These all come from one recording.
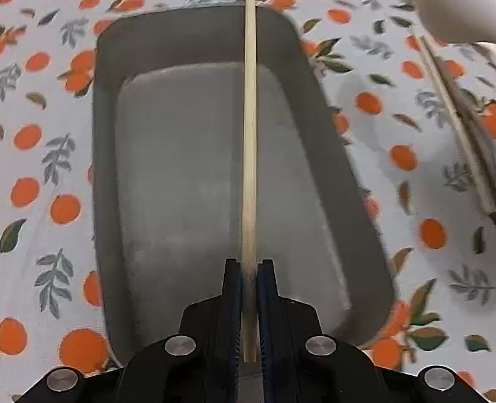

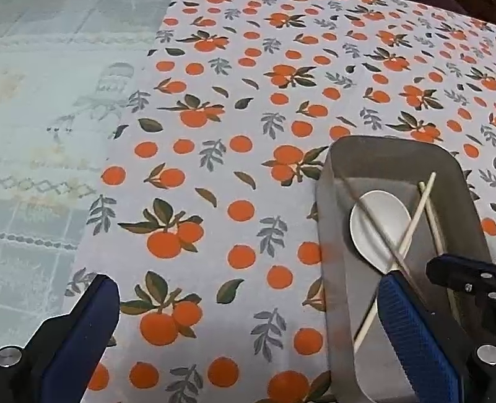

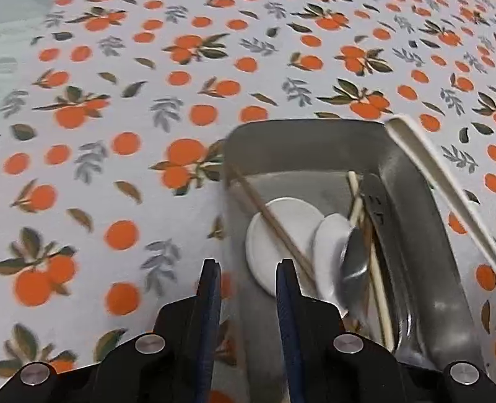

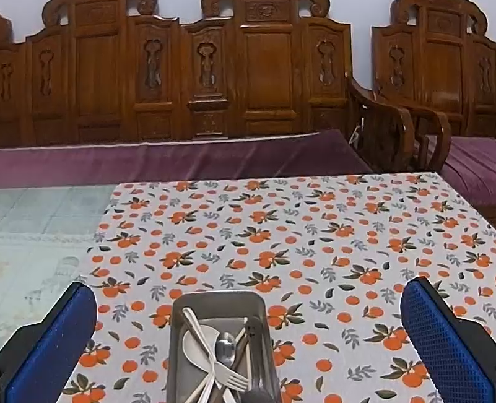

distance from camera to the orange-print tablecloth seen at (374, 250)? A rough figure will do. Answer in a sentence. The photo places the orange-print tablecloth seen at (374, 250) at a depth of 26 inches.
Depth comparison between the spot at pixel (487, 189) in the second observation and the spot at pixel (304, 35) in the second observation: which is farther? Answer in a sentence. Of the two, the spot at pixel (487, 189) in the second observation and the spot at pixel (304, 35) in the second observation, the farther is the spot at pixel (304, 35) in the second observation.
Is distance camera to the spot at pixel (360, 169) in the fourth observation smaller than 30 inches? No.
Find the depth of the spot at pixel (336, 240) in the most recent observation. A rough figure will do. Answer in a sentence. From where the picture was taken, the spot at pixel (336, 240) in the most recent observation is about 28 inches away.
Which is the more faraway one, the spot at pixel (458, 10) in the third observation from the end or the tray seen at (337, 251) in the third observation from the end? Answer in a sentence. In terms of distance to the camera, between the spot at pixel (458, 10) in the third observation from the end and the tray seen at (337, 251) in the third observation from the end the larger belongs to the spot at pixel (458, 10) in the third observation from the end.
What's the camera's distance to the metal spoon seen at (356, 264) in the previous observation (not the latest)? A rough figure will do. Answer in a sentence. The range from the camera to the metal spoon seen at (356, 264) in the previous observation (not the latest) is 8 inches.
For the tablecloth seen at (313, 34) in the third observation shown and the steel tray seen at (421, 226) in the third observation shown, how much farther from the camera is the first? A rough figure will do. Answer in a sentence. The depth gap between the steel tray seen at (421, 226) in the third observation shown and the farther tablecloth seen at (313, 34) in the third observation shown is 6 inches.
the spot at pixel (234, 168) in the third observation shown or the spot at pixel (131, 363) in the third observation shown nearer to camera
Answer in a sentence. When the spot at pixel (234, 168) in the third observation shown and the spot at pixel (131, 363) in the third observation shown are compared by distance to the camera, the closer is the spot at pixel (131, 363) in the third observation shown.
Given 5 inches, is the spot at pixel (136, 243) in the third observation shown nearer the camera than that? No.
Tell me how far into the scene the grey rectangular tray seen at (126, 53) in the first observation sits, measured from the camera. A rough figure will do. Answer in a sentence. The distance from the camera to the grey rectangular tray seen at (126, 53) in the first observation comes out to 9 inches.
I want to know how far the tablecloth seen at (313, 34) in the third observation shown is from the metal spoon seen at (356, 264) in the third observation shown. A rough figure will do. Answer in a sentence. The vector from the tablecloth seen at (313, 34) in the third observation shown to the metal spoon seen at (356, 264) in the third observation shown has a length of 10 inches.
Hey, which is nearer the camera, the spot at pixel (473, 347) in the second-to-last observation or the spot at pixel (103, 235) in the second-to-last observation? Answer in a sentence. Between the spot at pixel (473, 347) in the second-to-last observation and the spot at pixel (103, 235) in the second-to-last observation, the one that comes first in depth is the spot at pixel (473, 347) in the second-to-last observation.
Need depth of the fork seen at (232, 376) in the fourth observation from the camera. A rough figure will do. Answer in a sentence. The fork seen at (232, 376) in the fourth observation is at a depth of 16 inches.
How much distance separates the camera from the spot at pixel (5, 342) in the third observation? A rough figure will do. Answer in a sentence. The spot at pixel (5, 342) in the third observation is at a depth of 7 inches.
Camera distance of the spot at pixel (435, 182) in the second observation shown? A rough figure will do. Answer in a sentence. The camera sees the spot at pixel (435, 182) in the second observation shown at a depth of 13 inches.
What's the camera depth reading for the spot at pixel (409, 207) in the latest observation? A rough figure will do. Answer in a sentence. The spot at pixel (409, 207) in the latest observation lies at roughly 32 inches from the camera.
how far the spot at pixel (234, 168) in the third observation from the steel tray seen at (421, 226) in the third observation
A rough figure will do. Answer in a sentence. Measured in 3D, the distance from the spot at pixel (234, 168) in the third observation to the steel tray seen at (421, 226) in the third observation is 5 inches.
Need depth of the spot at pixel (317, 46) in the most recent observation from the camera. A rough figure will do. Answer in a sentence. Relative to the camera, the spot at pixel (317, 46) in the most recent observation sits at a depth of 57 inches.
